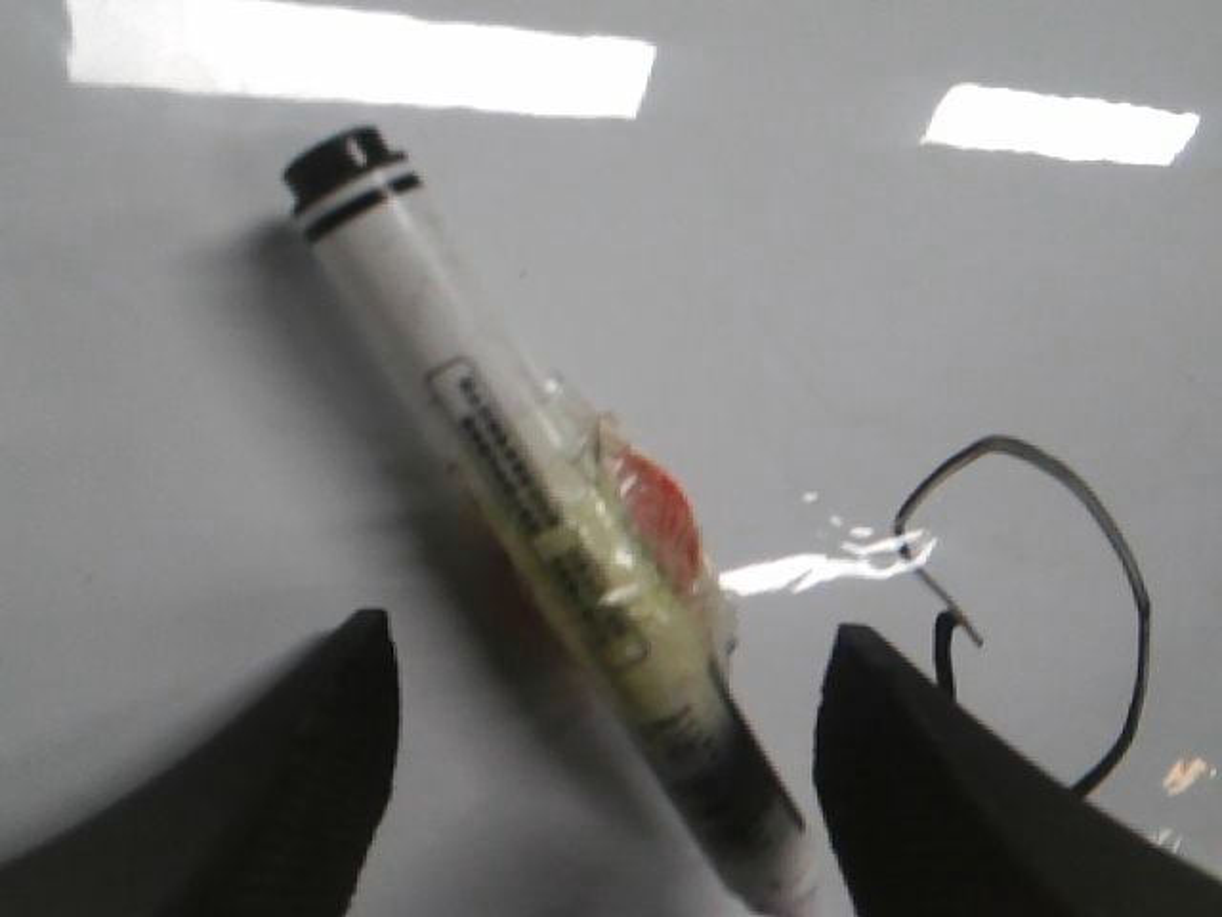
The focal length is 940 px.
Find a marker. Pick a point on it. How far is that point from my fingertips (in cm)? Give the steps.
Where the fingertips would meet: at (609, 688), depth ≈ 11.6 cm
Marker: at (592, 520), depth ≈ 11.8 cm
Ahead = object depth - fingertip depth = 11.8 - 11.6 = 0.2 cm
Right of the fingertips ≈ -0.2 cm
Down from the fingertips ≈ -2.0 cm
Straight-line distance = √(ahead² + right² + down²) = √(0.2² + (-0.2)² + (-2.0)²) = 2.0 cm
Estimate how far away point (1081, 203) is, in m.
0.202
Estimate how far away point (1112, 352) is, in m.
0.207
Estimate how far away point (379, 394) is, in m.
0.128
